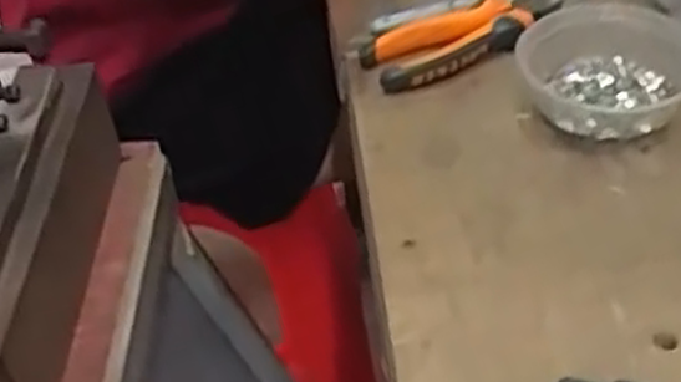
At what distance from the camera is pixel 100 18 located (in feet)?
2.888

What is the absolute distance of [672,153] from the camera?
0.597 metres

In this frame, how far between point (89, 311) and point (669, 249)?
0.344m

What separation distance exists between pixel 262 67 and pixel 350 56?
173 mm

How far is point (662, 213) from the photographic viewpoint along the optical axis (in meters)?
0.561

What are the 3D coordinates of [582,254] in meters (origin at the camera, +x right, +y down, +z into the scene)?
(0.135, 0.035, 0.545)

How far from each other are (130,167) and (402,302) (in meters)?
0.248

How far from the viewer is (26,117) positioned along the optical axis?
57.1 cm

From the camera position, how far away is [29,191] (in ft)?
1.750

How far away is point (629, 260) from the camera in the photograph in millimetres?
535

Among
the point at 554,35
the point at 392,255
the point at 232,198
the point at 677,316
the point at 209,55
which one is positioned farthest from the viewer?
the point at 232,198

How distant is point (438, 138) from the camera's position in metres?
0.623

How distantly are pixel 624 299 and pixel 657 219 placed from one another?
67mm

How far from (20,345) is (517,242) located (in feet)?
0.882

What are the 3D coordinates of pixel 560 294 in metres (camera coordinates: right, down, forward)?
(0.118, 0.055, 0.524)

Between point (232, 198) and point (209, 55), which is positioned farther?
point (232, 198)

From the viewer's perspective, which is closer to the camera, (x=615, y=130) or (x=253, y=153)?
(x=615, y=130)

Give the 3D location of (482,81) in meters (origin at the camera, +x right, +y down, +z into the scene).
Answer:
(0.096, -0.074, 0.665)

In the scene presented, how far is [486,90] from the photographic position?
25.93 inches

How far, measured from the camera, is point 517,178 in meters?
0.587

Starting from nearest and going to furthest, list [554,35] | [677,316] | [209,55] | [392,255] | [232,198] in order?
[677,316], [392,255], [554,35], [209,55], [232,198]

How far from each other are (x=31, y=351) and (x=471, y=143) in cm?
28.4

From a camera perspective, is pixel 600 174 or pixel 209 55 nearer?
pixel 600 174
